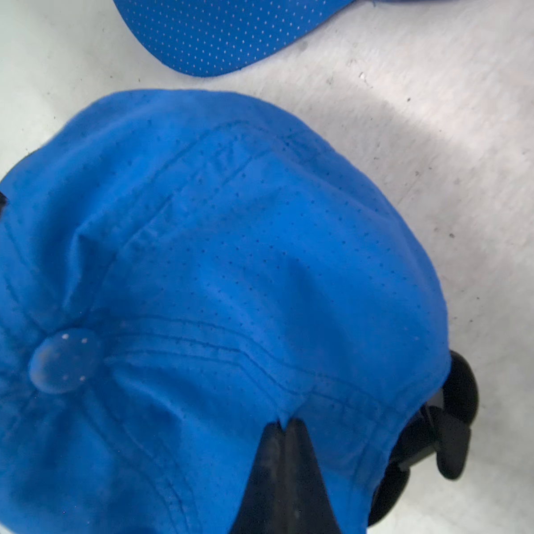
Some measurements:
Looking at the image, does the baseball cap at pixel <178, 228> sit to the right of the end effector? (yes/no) no
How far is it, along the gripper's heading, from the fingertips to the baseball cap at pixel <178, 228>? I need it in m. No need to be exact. 0.02 m
